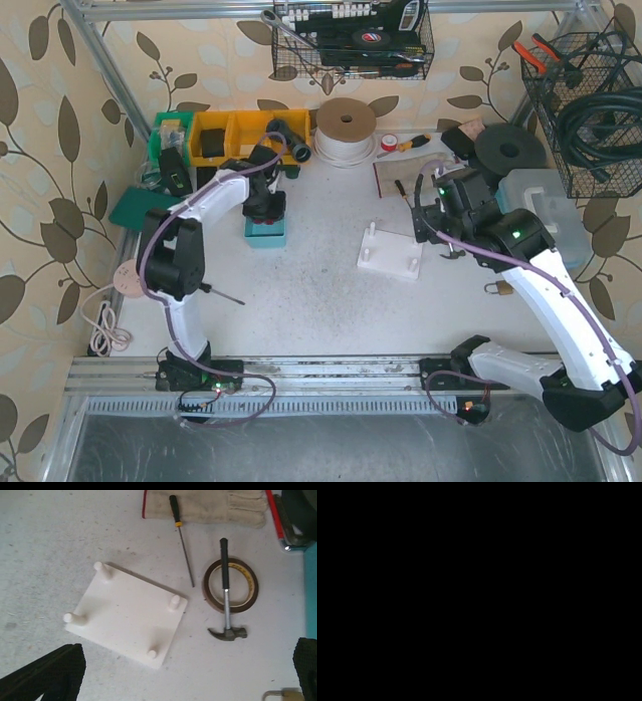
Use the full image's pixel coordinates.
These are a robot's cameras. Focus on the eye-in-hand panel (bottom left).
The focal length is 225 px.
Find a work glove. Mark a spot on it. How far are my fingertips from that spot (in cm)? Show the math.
Where the fingertips would meet: pixel (185, 652), depth: about 9.6 cm
Work glove: pixel (207, 492), depth: about 44.3 cm
Ahead = object depth - fingertip depth = 44.3 - 9.6 = 34.7 cm
Right of the fingertips: about 4.9 cm
Down from the fingertips: about -19.6 cm
Straight-line distance = sqrt(ahead^2 + right^2 + down^2) = sqrt(34.7^2 + 4.9^2 + (-19.6)^2) = 40.2 cm
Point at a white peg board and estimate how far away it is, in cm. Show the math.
Pixel: (124, 613)
Opposite edges: (83, 594), (174, 634)
Span in the image = sqrt((174 - 83)^2 + (634 - 594)^2) = 99 px
Physical span: about 16.0 cm
Distance = focal length * physical span / span in the image = 225 * 16.0 / 99 = 36.4 cm
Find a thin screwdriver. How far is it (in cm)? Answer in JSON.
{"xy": [181, 538], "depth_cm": 41.0}
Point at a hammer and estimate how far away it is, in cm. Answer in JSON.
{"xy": [226, 605], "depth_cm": 36.5}
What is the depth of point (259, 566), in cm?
42.8
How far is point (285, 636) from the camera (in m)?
0.394
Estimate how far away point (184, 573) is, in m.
0.406
